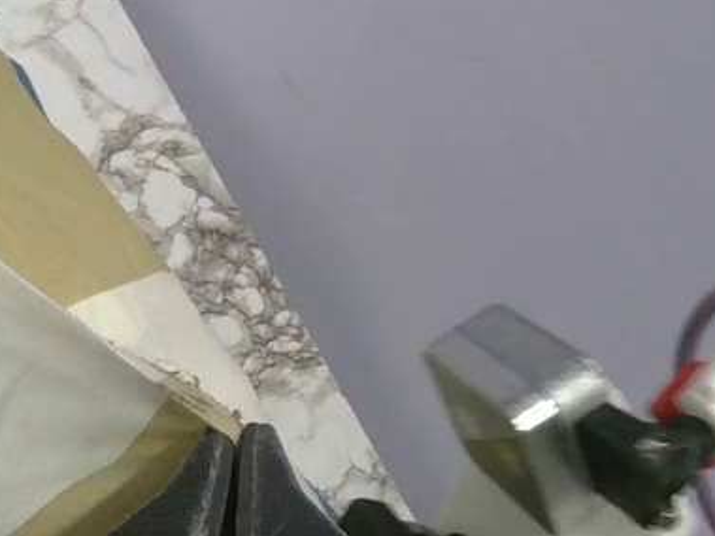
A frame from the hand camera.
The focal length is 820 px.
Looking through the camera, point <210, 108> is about 652 mm away.
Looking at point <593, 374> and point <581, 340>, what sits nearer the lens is point <593, 374>.
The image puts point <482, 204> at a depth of 602 mm.
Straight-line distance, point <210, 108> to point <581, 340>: 334 mm.
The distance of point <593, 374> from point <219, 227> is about 463 mm.
